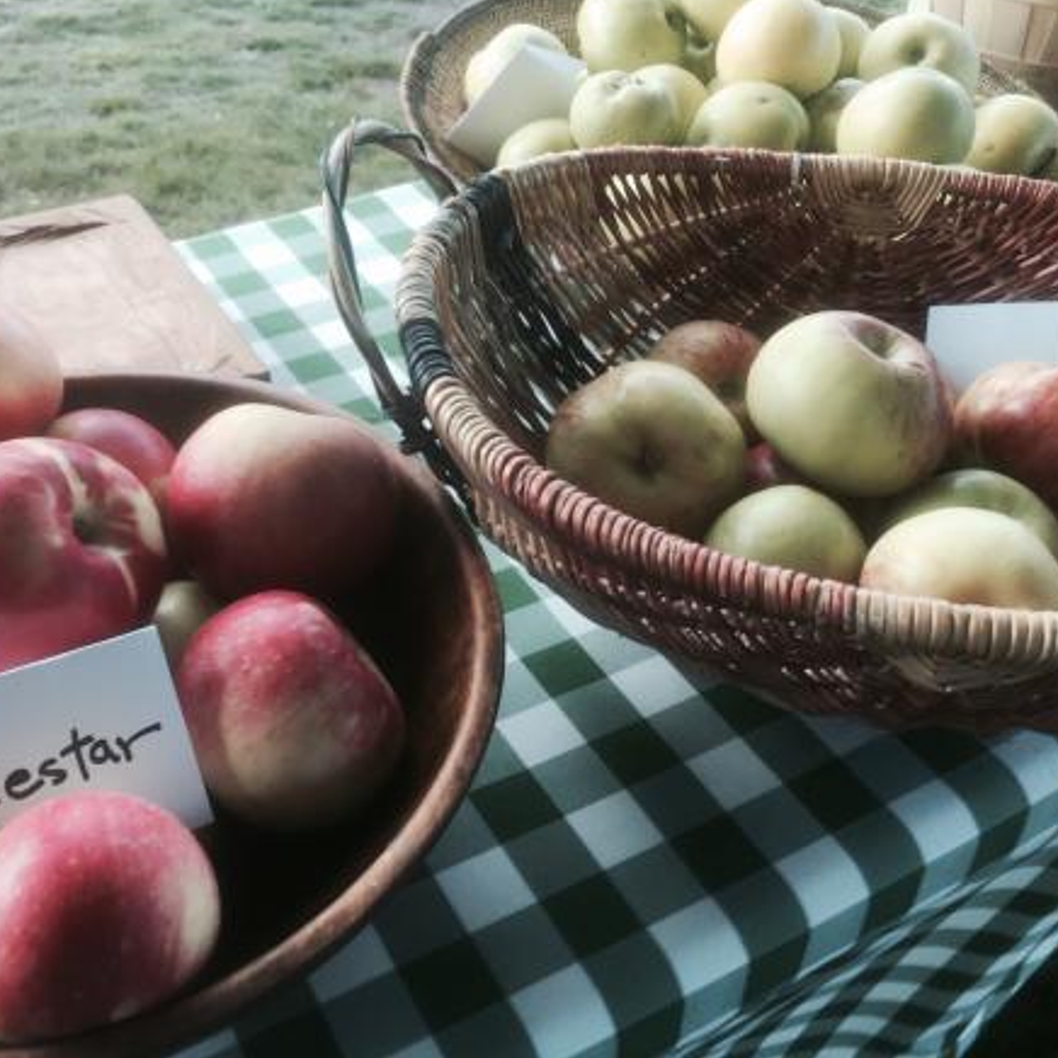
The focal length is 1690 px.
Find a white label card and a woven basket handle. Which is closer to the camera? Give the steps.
White label card: pixel (52, 741), depth ≈ 53.1 cm
Woven basket handle: pixel (350, 282), depth ≈ 63.6 cm
Compare the depths: 53.1 < 63.6
Closer: white label card
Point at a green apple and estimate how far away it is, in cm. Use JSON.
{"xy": [967, 561], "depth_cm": 58.4}
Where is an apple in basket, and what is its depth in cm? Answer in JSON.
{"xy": [81, 916], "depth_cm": 47.6}
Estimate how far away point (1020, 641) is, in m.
0.50
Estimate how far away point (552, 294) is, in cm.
75.9
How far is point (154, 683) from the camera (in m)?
0.54
